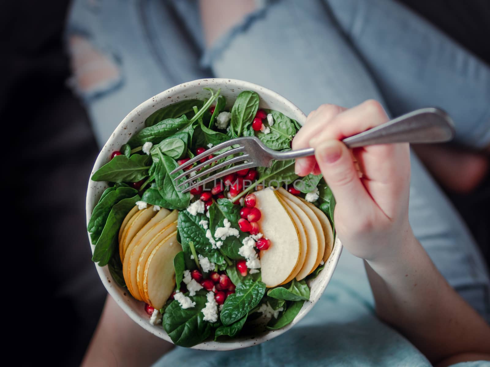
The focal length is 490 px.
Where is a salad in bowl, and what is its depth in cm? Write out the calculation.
Location: (210, 226)
Edges: (161, 95), (256, 343)
Apparent size = √((256 − 161)² + (343 − 95)²) = 266 px
True size ≈ 20.1 cm
Distance from the camera = focal length × true size / apparent size = 490 × 20.1 / 266 = 37.0 cm
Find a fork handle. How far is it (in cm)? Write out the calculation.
Location: (396, 132)
Edges: (274, 157), (452, 122)
Apparent size = √((452 − 274)² + (157 − 122)²) = 181 px
True size ≈ 10.4 cm
Distance from the camera = focal length × true size / apparent size = 490 × 10.4 / 181 = 28.2 cm
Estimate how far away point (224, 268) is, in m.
0.383
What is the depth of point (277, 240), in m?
0.375
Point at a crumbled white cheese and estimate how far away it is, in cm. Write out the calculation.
Location: (210, 309)
Edges: (210, 291), (210, 322)
Apparent size = 322 − 291 = 31 px
True size ≈ 2.3 cm
Distance from the camera = focal length × true size / apparent size = 490 × 2.3 / 31 = 36.4 cm
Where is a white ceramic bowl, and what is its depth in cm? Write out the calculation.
Location: (135, 127)
Edges: (180, 84), (221, 348)
Apparent size = √((221 − 180)² + (348 − 84)²) = 267 px
True size ≈ 19.4 cm
Distance from the camera = focal length × true size / apparent size = 490 × 19.4 / 267 = 35.6 cm
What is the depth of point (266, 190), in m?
0.375
